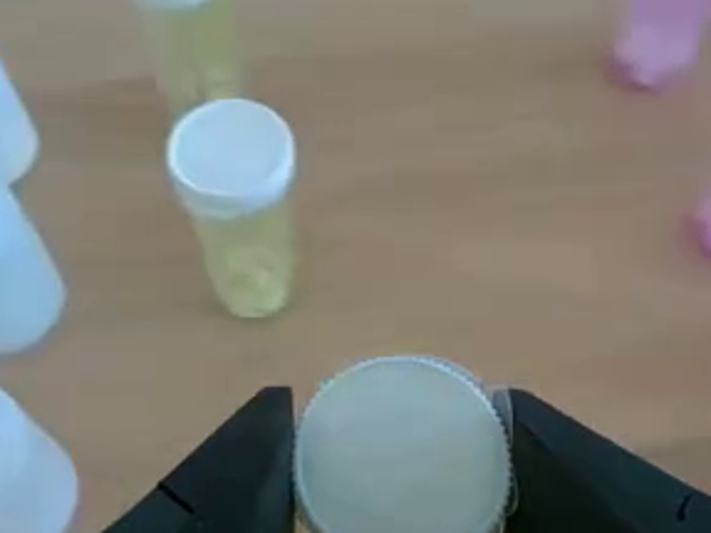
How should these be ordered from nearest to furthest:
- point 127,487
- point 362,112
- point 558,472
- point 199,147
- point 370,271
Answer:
point 558,472
point 199,147
point 127,487
point 370,271
point 362,112

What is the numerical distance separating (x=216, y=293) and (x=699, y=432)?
132 millimetres

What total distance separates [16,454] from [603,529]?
12.5cm

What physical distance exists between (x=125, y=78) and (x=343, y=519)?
0.669 ft

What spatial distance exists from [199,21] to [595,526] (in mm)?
173

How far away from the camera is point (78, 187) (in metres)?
0.240

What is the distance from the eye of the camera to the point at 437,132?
0.252m

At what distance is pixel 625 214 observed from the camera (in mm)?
238

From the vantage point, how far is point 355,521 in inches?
3.73

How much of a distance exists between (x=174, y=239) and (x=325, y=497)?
0.488 feet

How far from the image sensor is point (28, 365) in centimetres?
21.0

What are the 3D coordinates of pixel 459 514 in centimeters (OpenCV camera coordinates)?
(1.2, 2.9, 9.5)

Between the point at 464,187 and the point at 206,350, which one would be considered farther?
the point at 464,187

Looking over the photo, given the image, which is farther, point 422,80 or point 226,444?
point 422,80

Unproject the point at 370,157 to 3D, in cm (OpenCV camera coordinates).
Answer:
(0.4, -3.3, 24.6)

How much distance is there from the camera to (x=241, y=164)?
0.171 m

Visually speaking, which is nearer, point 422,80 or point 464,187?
point 464,187

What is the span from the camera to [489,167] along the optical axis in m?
0.246

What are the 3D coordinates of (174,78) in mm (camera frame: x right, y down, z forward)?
(-52, -53, 228)

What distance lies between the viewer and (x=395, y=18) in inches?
10.85

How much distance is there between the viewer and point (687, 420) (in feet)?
0.679

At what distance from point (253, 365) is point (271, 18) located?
12.7 cm

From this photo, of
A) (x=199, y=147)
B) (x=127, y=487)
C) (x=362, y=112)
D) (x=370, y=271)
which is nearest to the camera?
(x=199, y=147)
